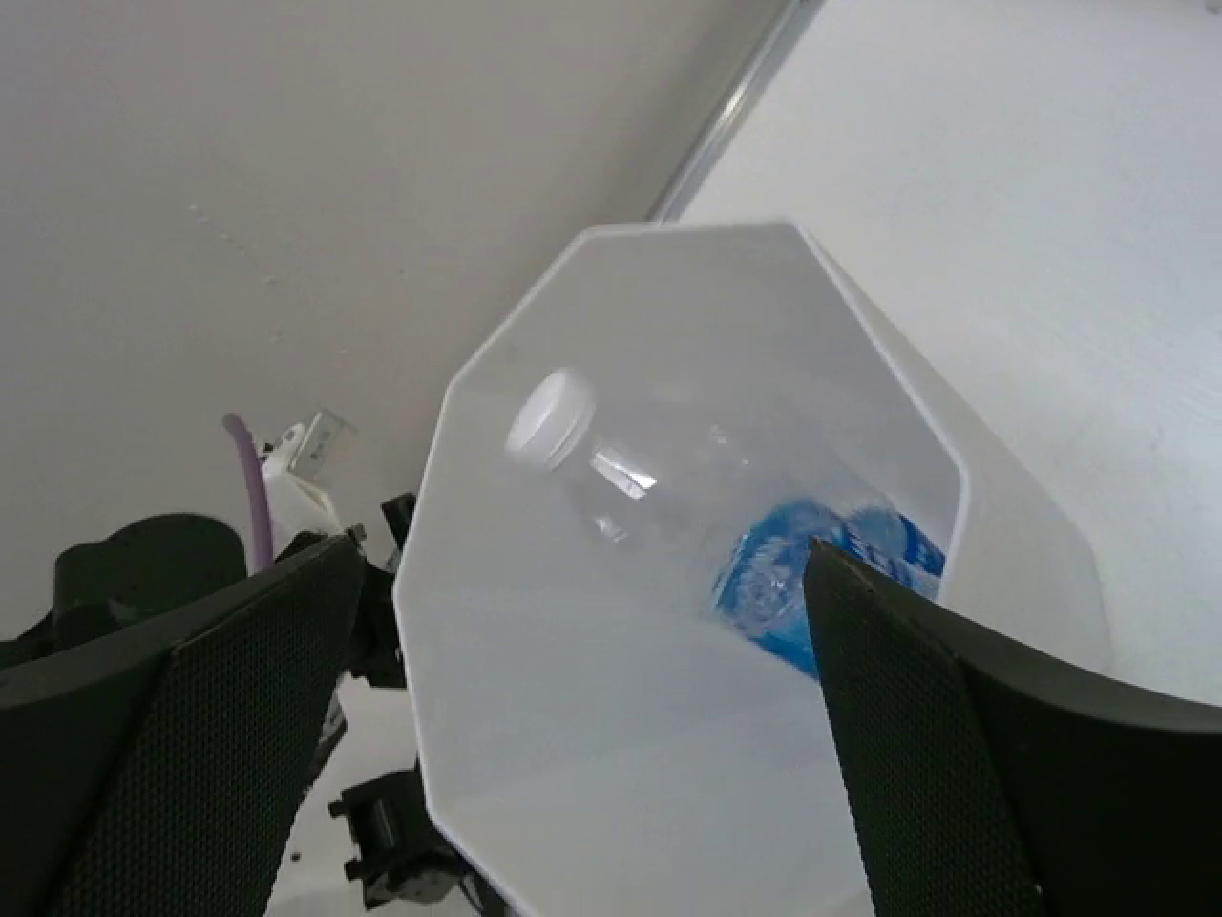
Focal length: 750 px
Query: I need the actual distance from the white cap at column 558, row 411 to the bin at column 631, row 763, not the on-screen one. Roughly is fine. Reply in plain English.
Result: Approximately 0.15 m.
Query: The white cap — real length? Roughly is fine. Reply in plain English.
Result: It's about 0.04 m long.
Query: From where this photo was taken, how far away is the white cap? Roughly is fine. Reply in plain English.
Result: It's 0.32 m away.
